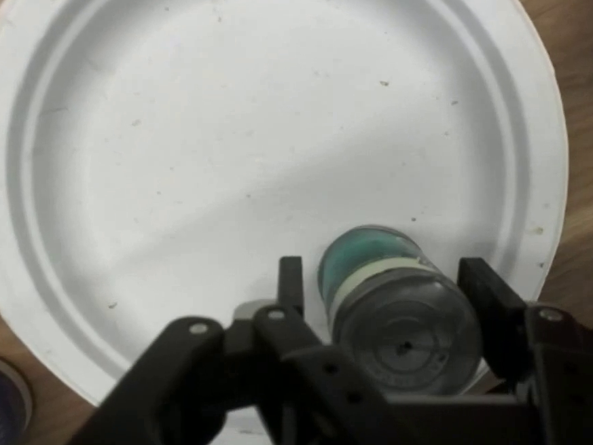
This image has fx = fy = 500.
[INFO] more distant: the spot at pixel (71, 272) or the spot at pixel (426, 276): the spot at pixel (71, 272)
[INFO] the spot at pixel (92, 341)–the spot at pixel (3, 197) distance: 6 cm
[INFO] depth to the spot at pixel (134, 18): 17 cm
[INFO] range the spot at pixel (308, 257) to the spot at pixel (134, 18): 11 cm
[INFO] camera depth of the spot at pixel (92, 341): 20 cm
